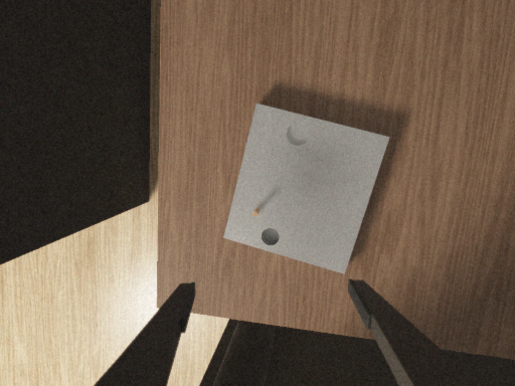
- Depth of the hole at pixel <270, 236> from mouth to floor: 2 cm
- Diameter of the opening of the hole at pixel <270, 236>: 2 cm
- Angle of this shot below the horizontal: 77 degrees
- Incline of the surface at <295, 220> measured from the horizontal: 0 degrees
